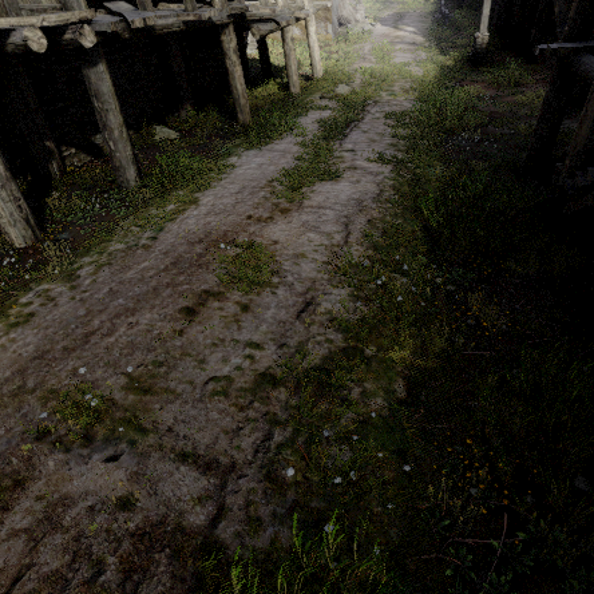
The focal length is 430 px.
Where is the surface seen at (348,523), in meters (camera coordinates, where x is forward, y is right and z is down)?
(3.01, 0.36, 1.51)

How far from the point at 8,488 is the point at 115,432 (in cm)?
72

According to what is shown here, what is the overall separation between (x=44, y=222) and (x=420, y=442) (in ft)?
22.4

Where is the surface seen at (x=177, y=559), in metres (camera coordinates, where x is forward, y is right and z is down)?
(2.89, -0.72, 1.60)

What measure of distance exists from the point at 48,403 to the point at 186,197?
4.07 metres

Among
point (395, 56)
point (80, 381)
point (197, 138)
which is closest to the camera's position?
point (80, 381)

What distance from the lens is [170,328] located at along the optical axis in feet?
15.4

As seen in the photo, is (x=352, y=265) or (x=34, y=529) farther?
(x=352, y=265)

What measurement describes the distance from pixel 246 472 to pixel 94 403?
5.11 ft

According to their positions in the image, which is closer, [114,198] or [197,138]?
[114,198]

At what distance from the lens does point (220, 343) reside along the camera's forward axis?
14.6ft

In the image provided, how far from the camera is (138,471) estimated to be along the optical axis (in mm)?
3410

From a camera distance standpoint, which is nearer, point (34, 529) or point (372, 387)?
point (34, 529)

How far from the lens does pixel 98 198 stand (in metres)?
7.70

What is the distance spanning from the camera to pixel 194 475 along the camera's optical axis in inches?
131

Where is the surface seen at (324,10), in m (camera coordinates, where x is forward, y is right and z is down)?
(23.13, 1.58, -16.53)

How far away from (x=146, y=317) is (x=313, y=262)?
2.07 meters

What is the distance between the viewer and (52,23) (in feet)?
20.7

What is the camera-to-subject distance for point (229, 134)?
1087cm

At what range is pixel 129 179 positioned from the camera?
8310mm

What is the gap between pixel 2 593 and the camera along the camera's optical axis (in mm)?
2881

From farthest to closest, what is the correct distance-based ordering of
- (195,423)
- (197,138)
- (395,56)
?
(395,56)
(197,138)
(195,423)

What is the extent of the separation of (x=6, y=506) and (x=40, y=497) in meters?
0.21
